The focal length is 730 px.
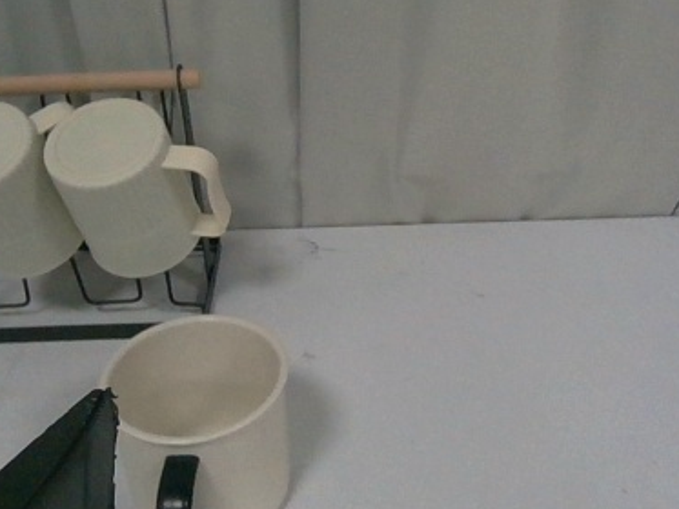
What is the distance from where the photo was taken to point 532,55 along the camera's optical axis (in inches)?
21.70

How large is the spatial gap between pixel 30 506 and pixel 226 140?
0.521 metres

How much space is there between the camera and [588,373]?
0.493 m

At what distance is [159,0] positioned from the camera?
499 mm

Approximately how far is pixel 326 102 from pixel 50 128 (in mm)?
212

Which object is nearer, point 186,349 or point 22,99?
point 186,349

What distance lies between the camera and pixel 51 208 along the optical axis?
1.470 feet

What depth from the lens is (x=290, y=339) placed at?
523 millimetres

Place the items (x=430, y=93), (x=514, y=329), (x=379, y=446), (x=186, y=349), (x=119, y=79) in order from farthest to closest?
(x=430, y=93)
(x=514, y=329)
(x=119, y=79)
(x=379, y=446)
(x=186, y=349)

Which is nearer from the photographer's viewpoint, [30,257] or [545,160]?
[30,257]

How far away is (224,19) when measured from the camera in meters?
0.515

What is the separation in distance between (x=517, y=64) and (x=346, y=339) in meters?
0.248

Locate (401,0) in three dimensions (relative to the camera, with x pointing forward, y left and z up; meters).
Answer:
(0.517, -0.044, 0.183)

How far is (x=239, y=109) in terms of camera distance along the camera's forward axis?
56.3 centimetres

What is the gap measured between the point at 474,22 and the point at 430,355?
0.246 metres

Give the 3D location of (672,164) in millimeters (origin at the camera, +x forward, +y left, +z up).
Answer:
(621, -285, 77)

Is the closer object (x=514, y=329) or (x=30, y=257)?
(x=30, y=257)

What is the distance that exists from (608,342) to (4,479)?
0.498 metres

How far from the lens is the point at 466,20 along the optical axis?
1.740 ft

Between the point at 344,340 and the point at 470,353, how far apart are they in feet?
0.290

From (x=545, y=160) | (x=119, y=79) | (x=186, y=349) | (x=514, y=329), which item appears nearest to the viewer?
(x=186, y=349)

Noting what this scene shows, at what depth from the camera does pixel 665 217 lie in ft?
2.181

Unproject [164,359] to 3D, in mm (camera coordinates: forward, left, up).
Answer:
(400, 97, -58)
